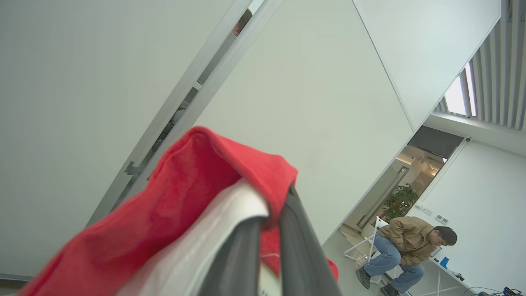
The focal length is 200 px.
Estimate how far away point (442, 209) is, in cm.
295.9
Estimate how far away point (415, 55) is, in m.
0.781
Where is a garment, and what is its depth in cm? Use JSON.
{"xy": [408, 229], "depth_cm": 226.3}
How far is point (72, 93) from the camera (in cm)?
40.6
